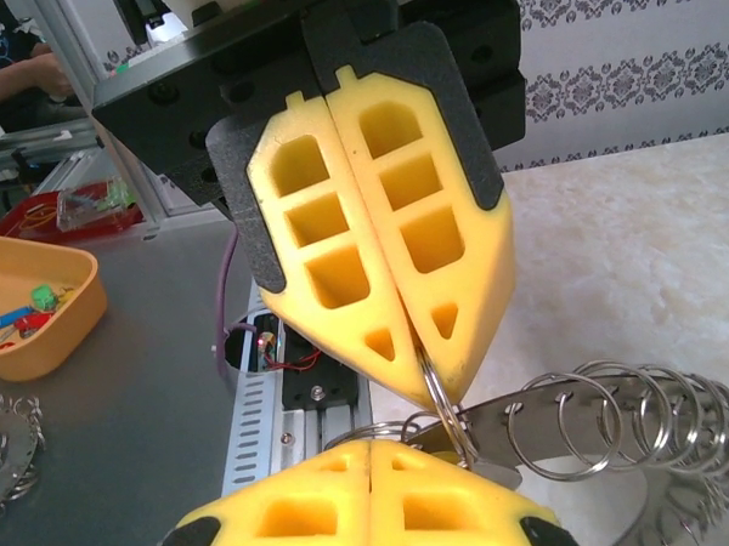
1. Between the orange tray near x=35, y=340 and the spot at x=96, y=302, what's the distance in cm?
The distance is about 8.6 cm.
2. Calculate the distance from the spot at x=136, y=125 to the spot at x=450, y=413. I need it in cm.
The distance is about 9.4 cm.
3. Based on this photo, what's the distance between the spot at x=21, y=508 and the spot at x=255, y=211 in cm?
approx 46.1 cm
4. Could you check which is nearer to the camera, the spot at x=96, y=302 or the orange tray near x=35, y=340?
the orange tray near x=35, y=340
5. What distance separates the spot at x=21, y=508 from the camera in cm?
It's roughly 40.1 cm from the lens.
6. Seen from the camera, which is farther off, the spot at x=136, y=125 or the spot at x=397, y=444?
That's the spot at x=136, y=125.
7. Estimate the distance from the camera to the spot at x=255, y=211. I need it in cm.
Estimated at 9.4 cm.
